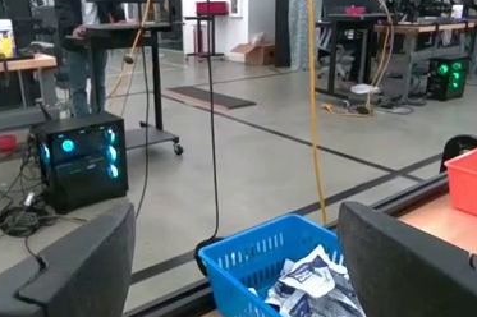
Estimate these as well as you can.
Input: Would lining up on the blue basket at (246, 258) mean heading right? Yes or no?
Output: Yes.
Input: If the end effector travels 30 cm straight along where it's pointed, does it stop short of the blue basket at (246, 258)? Yes or no?
Output: No.
